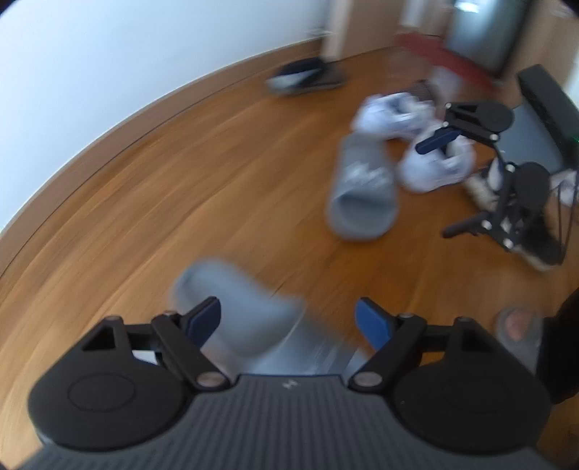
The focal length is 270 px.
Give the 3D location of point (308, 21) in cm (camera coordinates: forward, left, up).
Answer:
(69.6, -6.6, 75.0)

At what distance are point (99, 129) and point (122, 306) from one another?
0.329 metres

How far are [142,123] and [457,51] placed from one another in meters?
2.312

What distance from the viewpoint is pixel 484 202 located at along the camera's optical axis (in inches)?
17.60

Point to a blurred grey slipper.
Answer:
(235, 307)

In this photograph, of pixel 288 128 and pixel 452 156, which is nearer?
pixel 452 156

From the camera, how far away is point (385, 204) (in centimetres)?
39.0

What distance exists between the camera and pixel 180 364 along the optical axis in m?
0.066

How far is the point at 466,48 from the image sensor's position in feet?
4.523

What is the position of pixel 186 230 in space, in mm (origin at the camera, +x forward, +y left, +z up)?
(375, 150, 16)

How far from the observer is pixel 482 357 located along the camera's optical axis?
60mm

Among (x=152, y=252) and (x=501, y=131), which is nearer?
(x=501, y=131)

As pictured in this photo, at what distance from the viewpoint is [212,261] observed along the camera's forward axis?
349mm

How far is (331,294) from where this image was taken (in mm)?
348

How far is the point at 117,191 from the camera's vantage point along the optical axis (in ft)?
1.304

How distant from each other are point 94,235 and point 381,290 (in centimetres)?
44.5

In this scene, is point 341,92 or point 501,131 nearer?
point 501,131

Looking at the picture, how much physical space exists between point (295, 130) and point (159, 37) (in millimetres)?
351

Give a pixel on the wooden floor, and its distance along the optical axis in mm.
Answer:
(163, 188), 412 mm
